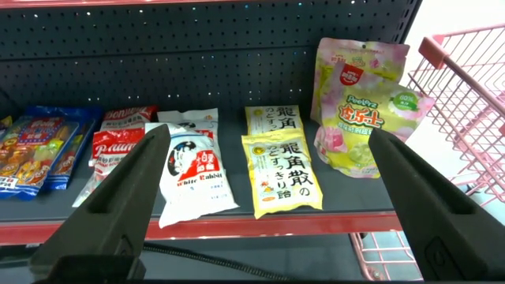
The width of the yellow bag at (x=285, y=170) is 104 mm.
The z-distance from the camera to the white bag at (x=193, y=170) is 407 mm.
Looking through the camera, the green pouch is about 390 mm away.
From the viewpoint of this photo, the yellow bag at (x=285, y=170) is 434 mm away.
